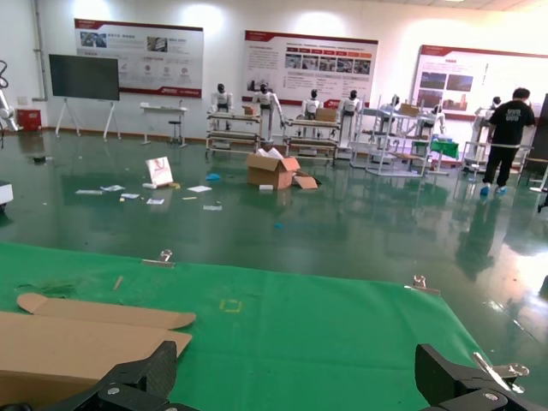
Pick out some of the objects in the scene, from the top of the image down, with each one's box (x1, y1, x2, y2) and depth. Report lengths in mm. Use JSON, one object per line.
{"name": "wall poster", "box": [74, 19, 204, 98], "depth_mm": 7377}
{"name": "wall poster", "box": [242, 31, 378, 107], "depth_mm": 7488}
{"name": "wall poster", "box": [412, 45, 548, 119], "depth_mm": 7017}
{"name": "black display screen", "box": [50, 55, 120, 100], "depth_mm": 7181}
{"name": "white humanoid robot", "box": [211, 83, 234, 131], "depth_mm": 7115}
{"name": "white humanoid robot", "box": [252, 84, 285, 141], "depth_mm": 7035}
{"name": "white humanoid robot", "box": [337, 90, 362, 147], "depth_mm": 6951}
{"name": "white standing desk", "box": [140, 103, 188, 146], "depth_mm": 7621}
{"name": "red box", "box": [17, 109, 42, 131], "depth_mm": 7216}
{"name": "black stool", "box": [169, 121, 182, 144], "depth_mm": 7758}
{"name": "open brown cardboard box", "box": [247, 154, 300, 190], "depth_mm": 4468}
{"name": "open brown cardboard box", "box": [0, 294, 195, 408], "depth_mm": 429}

